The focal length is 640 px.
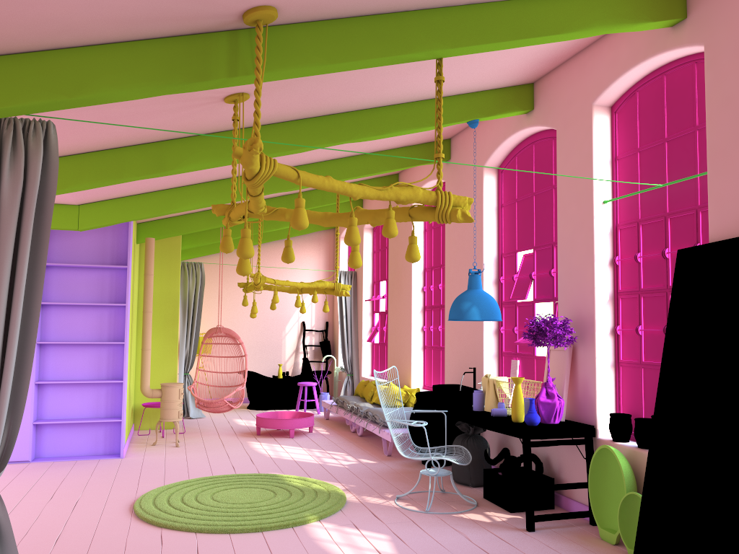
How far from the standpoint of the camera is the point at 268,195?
951cm

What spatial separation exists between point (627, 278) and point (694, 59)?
1.76 metres

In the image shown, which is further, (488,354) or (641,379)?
(488,354)

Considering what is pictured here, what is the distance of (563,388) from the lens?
567 cm

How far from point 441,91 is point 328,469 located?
4689 millimetres

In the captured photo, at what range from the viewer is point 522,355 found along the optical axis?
6971 mm

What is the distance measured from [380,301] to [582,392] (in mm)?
6875

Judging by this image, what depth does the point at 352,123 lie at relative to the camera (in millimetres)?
5919

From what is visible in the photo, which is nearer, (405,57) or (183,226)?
(405,57)

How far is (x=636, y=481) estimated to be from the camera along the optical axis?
16.2 ft

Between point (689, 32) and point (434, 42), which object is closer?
point (434, 42)

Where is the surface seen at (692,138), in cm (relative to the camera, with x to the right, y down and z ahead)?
(241, -109, 478)

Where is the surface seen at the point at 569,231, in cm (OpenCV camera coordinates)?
(183, -49, 587)

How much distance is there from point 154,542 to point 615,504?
3550 mm

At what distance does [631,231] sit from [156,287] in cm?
730

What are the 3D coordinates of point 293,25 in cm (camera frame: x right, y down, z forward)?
(-44, -150, 371)

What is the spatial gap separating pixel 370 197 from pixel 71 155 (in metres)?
2.82

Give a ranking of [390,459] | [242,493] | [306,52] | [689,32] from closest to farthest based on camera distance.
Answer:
[306,52] < [689,32] < [242,493] < [390,459]

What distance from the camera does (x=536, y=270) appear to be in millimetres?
6768

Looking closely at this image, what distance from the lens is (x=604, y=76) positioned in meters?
5.45

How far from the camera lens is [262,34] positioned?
3650mm

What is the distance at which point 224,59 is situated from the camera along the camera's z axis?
358 cm

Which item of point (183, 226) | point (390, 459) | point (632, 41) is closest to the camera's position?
point (632, 41)
